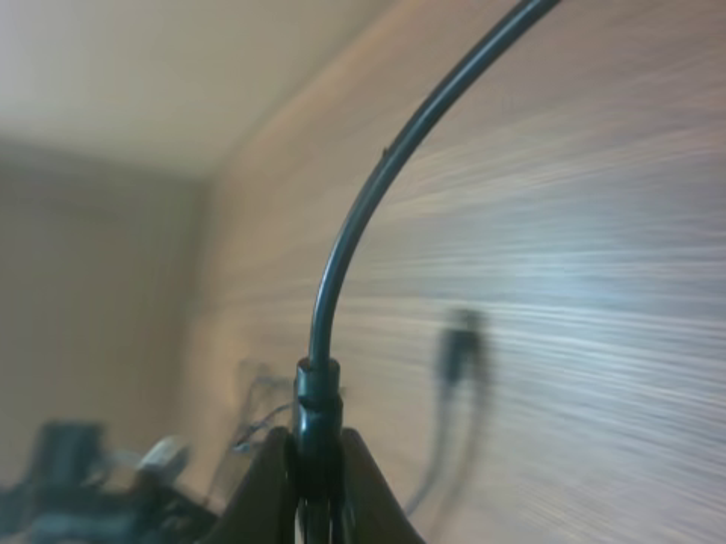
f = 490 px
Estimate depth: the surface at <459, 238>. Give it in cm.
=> ~27.5 centimetres
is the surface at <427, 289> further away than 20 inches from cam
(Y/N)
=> N
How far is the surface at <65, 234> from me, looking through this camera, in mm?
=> ~897 millimetres
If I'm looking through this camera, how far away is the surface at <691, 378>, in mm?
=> ~169 millimetres
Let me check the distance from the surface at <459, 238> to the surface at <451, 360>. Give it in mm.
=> ~67 millimetres
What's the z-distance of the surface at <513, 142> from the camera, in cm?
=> ~25.0 centimetres
